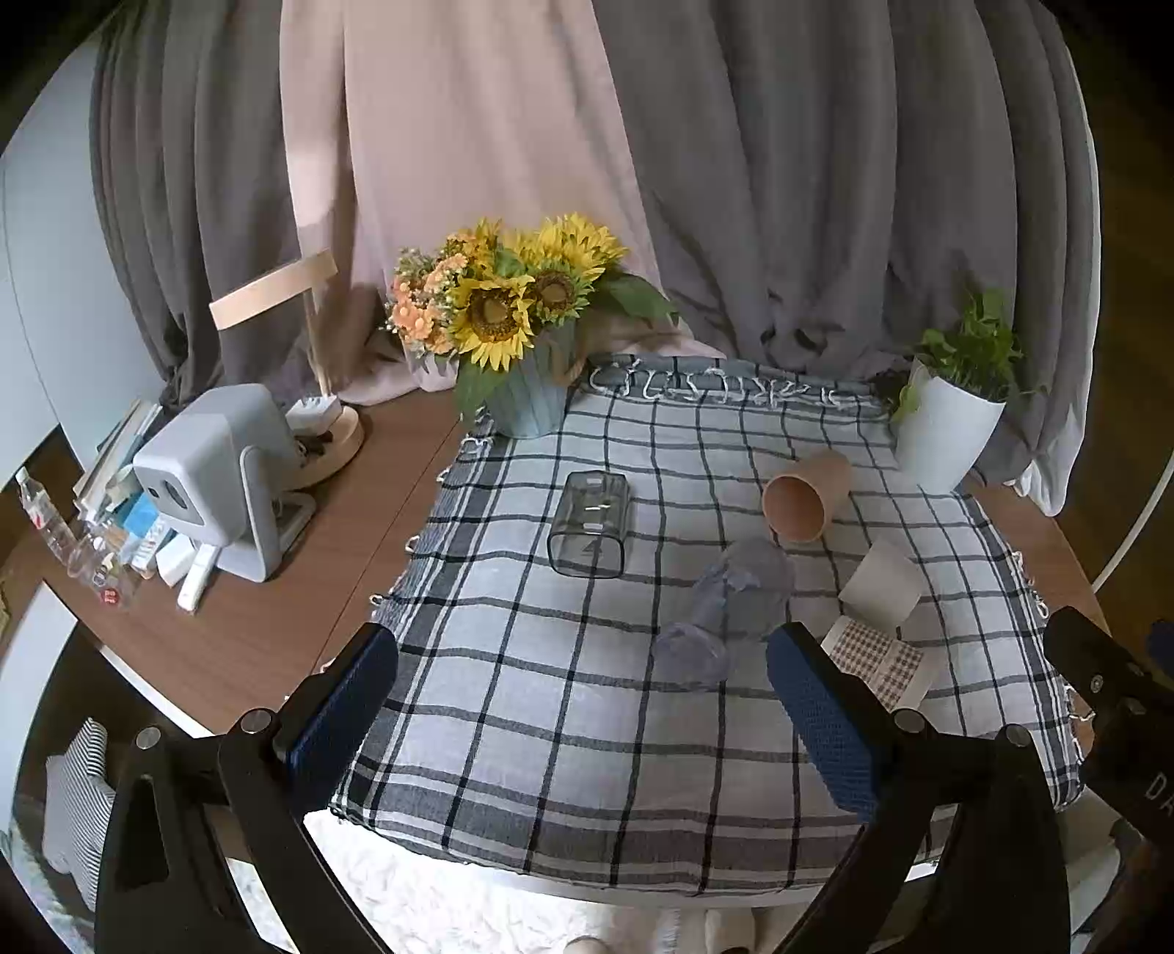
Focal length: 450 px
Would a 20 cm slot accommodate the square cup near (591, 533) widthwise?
yes
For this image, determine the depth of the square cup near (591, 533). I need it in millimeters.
about 371 mm
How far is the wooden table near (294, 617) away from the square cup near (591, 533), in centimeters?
about 31.5 cm
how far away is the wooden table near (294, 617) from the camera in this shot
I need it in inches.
about 15.0 in
